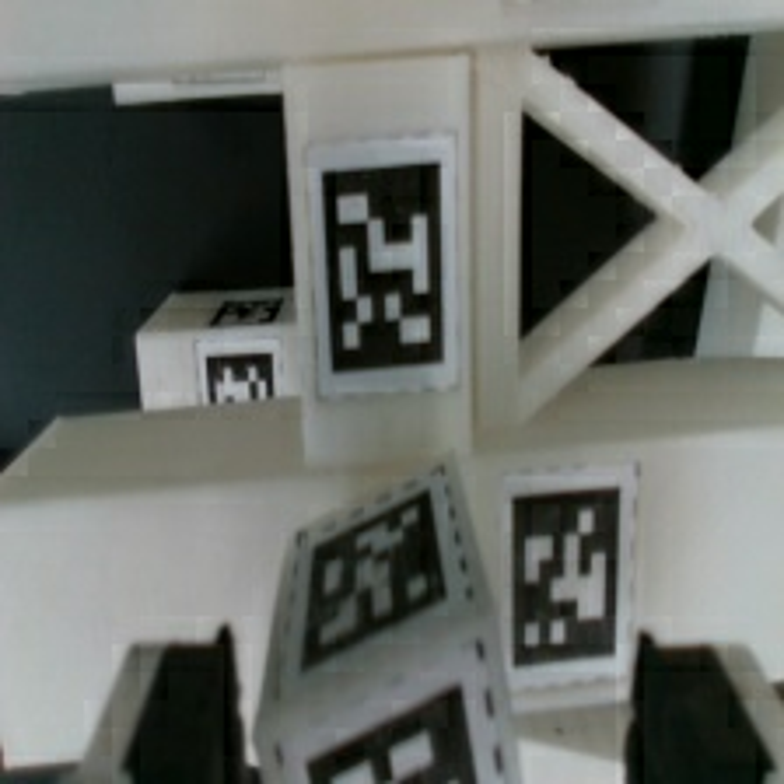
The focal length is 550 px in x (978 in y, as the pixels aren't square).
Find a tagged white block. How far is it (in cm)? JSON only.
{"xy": [386, 656], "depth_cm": 6.7}
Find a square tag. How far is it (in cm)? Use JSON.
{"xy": [383, 215], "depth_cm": 9.3}
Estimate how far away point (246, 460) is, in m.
0.104
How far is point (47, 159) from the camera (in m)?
0.187
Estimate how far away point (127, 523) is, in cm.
9.9
